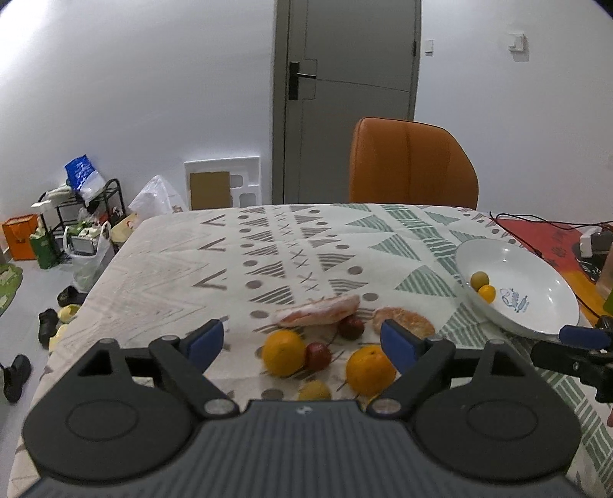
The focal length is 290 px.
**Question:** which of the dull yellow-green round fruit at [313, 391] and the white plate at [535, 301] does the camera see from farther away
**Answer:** the white plate

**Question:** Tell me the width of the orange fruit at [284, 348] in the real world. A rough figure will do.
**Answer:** 0.03 m

